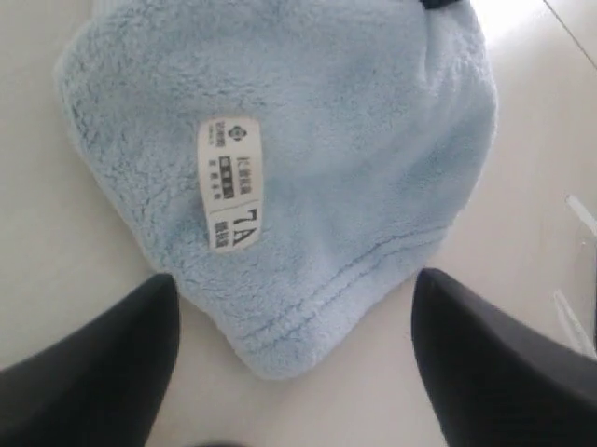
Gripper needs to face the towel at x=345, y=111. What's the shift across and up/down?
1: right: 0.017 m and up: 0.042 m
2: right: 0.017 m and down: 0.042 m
1

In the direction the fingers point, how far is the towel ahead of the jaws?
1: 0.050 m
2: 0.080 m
2

